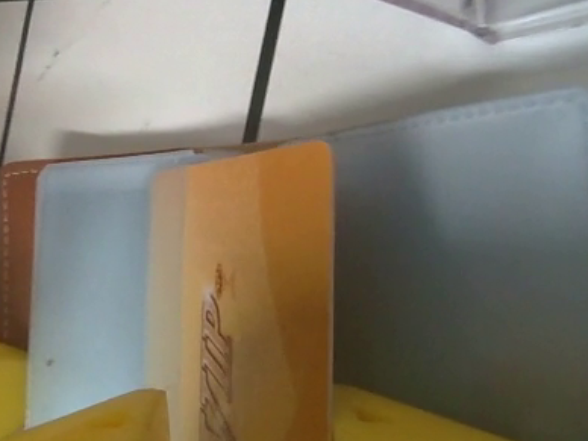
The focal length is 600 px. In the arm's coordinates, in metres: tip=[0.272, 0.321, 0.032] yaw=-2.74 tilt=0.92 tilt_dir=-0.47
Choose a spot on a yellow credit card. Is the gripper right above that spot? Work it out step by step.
Yellow credit card: at (240, 285)
Going straight down, the gripper lands at: (241, 418)
Gap right in the picture ~ 0.001 m
Gap up in the picture ~ 0.020 m
Picture right, in the arm's axes = (cos(yaw), sin(yaw)) = (cos(-2.74), sin(-2.74)) = (-0.920, -0.391)
Picture up, in the arm's axes = (-sin(yaw), cos(yaw)) = (0.391, -0.920)
Move = gap right * picture right + gap up * picture up = 0.001 * (-0.920, -0.391) + 0.020 * (0.391, -0.920) = (0.007, -0.019) m
Goal = tip + move = (0.272, 0.321) + (0.007, -0.019) = (0.279, 0.302) m
Distance to move = sqrt(0.007**2 + (-0.019)**2) = 0.02025 m
Lined up (within 0.02 m)? 0.02025 >= 0.02, so no
